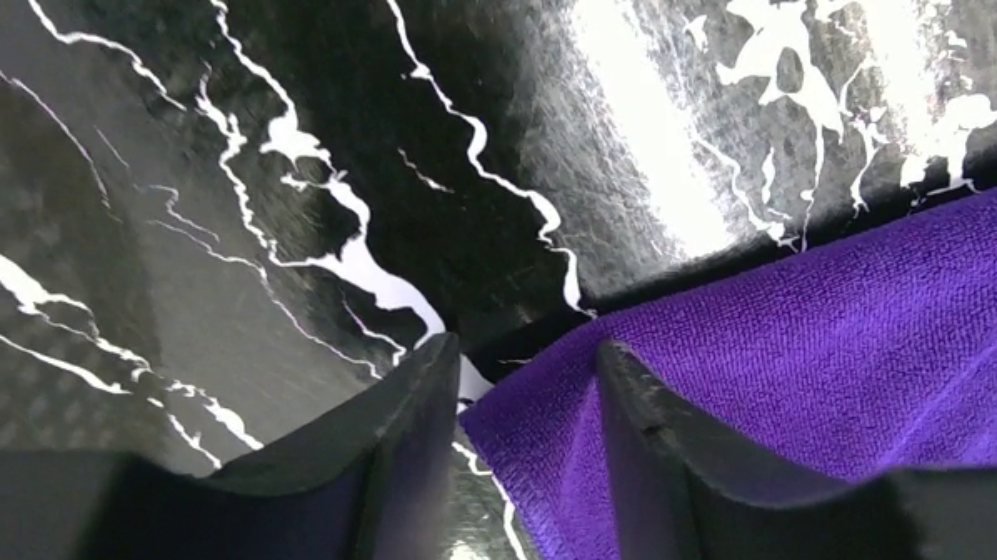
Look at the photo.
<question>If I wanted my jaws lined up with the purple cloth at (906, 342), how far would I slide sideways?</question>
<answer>Right: 9.2 cm.</answer>
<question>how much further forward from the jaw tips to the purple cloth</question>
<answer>Roughly 0.6 cm.</answer>
